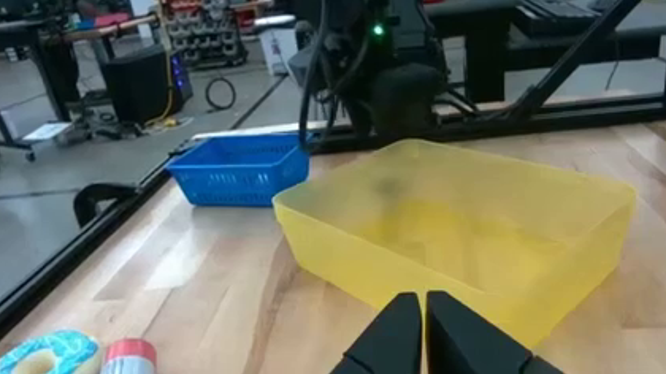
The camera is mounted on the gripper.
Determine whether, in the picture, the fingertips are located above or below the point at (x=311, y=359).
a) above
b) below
a
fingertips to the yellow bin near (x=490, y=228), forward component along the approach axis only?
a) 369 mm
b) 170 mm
a
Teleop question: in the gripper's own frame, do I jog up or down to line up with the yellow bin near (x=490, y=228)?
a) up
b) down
b
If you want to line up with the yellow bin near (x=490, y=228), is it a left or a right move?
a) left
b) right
b
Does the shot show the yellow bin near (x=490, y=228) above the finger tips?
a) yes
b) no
a
